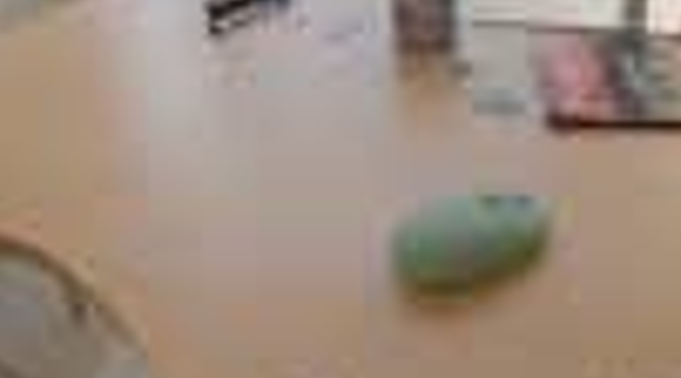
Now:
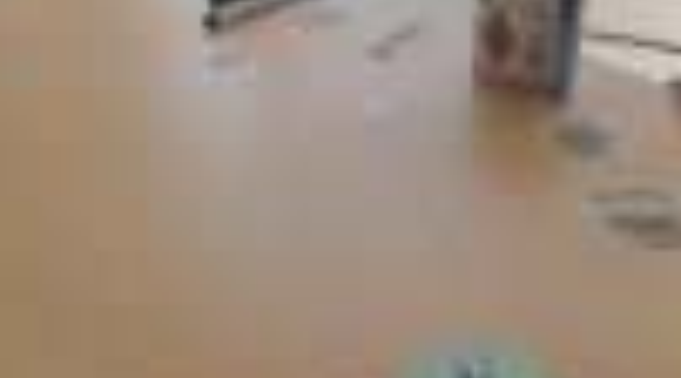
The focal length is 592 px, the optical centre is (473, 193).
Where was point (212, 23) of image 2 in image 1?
[214, 31]
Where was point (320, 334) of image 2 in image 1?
[311, 165]
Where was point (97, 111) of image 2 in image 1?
[148, 90]
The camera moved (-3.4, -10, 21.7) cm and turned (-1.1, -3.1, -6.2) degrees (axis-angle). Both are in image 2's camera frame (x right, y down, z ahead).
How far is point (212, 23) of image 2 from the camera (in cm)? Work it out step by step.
In image 1: (214, 31)
Lens distortion: too large to triangulate
Depth ~ 47.7 cm
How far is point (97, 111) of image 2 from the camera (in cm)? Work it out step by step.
In image 1: (148, 90)
Lens distortion: too large to triangulate
Depth ~ 36.3 cm
